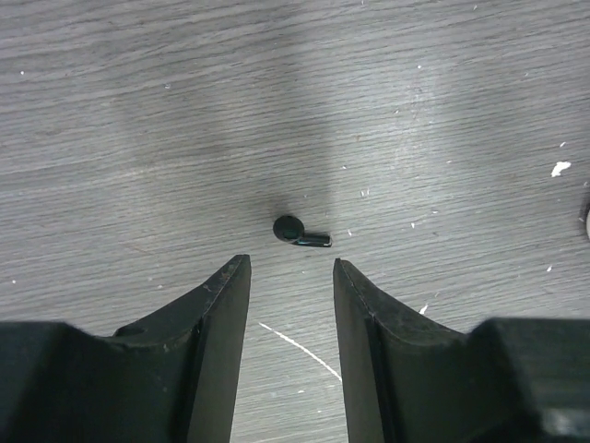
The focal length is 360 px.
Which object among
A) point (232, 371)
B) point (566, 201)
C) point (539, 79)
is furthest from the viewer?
point (566, 201)

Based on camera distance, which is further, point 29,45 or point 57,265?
point 57,265

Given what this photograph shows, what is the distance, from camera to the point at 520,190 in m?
0.191

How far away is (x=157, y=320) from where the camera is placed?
81mm

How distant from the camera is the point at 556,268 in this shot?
0.699ft

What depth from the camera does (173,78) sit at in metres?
0.154

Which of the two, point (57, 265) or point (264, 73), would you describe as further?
point (57, 265)

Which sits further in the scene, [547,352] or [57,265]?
[57,265]

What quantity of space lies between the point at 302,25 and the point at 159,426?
15.0cm

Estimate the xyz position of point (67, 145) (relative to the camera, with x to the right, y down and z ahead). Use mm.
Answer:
(-101, -35, 160)

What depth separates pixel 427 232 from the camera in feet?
0.640

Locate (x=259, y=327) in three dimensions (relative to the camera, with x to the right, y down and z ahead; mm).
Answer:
(-20, 60, 208)

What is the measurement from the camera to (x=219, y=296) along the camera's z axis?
0.098 metres

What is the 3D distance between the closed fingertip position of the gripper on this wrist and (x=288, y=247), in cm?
4.1

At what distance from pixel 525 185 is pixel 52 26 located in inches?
9.10

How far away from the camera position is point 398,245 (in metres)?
0.196

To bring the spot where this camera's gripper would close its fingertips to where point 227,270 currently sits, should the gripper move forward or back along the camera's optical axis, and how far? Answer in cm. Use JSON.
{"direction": "back", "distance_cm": 2.6}

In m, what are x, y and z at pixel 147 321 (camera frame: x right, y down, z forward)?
(-0.033, 0.022, 0.081)

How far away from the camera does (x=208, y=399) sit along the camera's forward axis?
0.257 feet

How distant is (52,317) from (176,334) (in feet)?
0.542

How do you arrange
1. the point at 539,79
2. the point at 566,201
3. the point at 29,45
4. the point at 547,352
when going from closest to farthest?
the point at 547,352 < the point at 29,45 < the point at 539,79 < the point at 566,201

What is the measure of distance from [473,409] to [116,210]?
0.565 feet

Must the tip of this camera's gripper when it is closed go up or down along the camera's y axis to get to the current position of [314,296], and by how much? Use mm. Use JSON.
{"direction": "down", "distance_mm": 24}

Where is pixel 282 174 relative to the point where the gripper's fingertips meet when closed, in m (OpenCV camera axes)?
(-0.004, -0.040, 0.025)

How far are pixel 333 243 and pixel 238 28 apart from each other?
110 millimetres

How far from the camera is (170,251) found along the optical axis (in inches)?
7.25

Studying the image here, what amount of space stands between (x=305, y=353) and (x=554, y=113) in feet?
0.608
